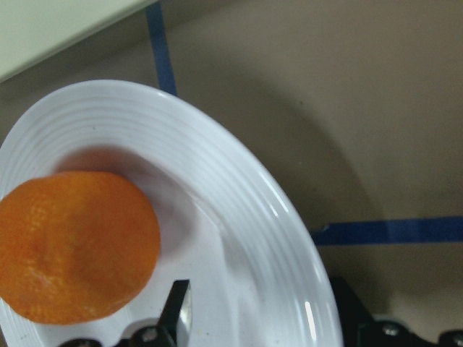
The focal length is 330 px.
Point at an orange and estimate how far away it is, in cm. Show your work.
Pixel: (81, 240)
Edge pixels: (80, 171), (80, 322)
Size in pixels = 322 - 171 = 151 px
Actual size: about 6.5 cm
Depth = focal length * actual size / size in pixels = 330 * 6.5 / 151 = 14.2 cm
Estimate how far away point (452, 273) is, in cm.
12.5
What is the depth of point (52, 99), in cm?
16.2
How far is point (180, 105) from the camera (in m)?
0.131
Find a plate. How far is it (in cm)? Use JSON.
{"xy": [235, 236], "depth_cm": 13.6}
